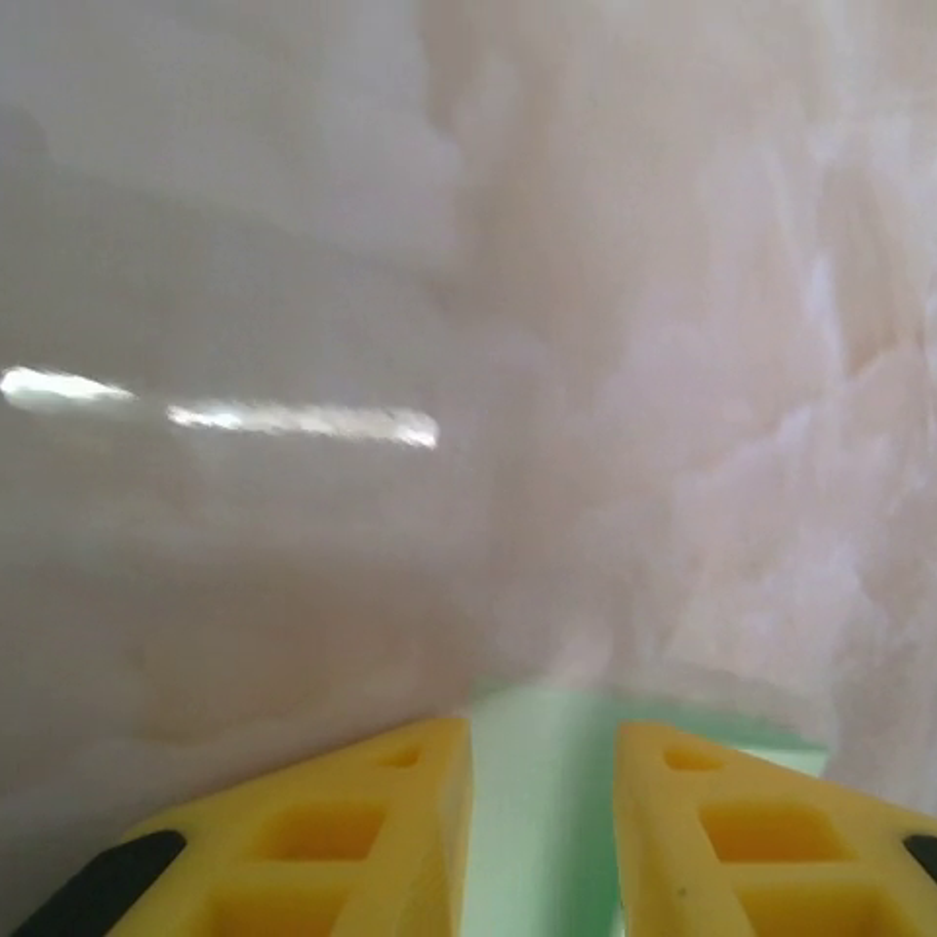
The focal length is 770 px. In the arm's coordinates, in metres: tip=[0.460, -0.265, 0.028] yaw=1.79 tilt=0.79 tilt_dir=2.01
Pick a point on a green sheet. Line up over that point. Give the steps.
Green sheet: at (535, 811)
Where the gripper would land: (508, 731)
Gap right in the picture ~ 0.004 m
Gap up in the picture ~ -0.014 m
Picture right, in the arm's axes = (cos(yaw), sin(yaw)) = (cos(1.79), sin(1.79)) = (-0.217, 0.976)
Picture up, in the arm's axes = (-sin(yaw), cos(yaw)) = (-0.976, -0.217)
Move = gap right * picture right + gap up * picture up = 0.004 * (-0.217, 0.976) + (-0.014) * (-0.976, -0.217) = (0.013, 0.007) m
Target = tip + move = (0.460, -0.265) + (0.013, 0.007) = (0.473, -0.258) m
Length of the move = sqrt(0.013**2 + 0.007**2) = 0.015 m
Lined up before moving (within 0.02 m)? 0.015 < 0.02, so yes
